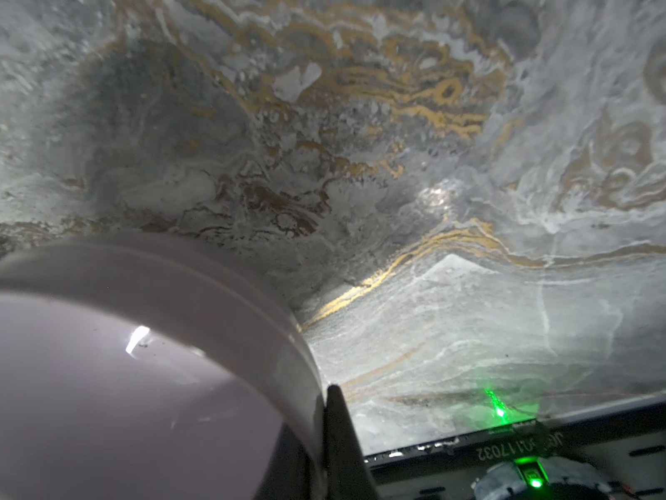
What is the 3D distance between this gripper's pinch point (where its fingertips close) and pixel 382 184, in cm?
7.6

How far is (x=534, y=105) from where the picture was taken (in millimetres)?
92

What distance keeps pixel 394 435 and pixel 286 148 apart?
0.17 meters

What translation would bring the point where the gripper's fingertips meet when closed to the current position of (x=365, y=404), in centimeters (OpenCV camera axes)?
(2.4, 3.3, 6.5)

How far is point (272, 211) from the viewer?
109 millimetres

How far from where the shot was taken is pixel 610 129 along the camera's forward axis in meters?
0.10

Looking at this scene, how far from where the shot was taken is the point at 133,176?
0.337 ft

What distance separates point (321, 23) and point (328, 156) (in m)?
0.04

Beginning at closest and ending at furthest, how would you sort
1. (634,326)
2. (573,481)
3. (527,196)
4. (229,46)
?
(229,46)
(527,196)
(634,326)
(573,481)

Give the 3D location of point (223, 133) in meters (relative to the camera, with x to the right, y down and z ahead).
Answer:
(-0.039, -0.038, 0.096)

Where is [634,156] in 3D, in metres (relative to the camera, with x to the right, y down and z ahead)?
(0.101, -0.029, 0.099)

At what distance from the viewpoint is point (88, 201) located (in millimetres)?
108

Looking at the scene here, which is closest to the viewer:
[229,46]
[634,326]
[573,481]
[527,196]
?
[229,46]

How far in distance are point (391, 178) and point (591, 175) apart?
0.07 m

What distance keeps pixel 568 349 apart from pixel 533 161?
9.2 centimetres

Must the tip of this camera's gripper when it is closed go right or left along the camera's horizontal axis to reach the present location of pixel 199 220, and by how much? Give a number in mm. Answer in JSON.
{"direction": "left", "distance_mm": 48}

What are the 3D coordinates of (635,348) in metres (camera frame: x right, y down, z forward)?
(0.137, 0.042, 0.137)

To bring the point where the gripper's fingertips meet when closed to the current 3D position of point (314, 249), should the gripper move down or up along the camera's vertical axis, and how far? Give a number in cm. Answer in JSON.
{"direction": "up", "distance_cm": 4.9}

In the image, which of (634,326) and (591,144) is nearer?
(591,144)

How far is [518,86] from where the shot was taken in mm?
90

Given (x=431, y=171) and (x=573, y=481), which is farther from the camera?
(x=573, y=481)

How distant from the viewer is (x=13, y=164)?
101 mm

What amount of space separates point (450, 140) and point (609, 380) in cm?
14.4

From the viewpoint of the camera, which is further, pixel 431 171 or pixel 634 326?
pixel 634 326

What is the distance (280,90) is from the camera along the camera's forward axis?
0.09 m

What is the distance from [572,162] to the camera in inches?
3.94

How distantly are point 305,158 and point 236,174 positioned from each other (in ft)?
0.09
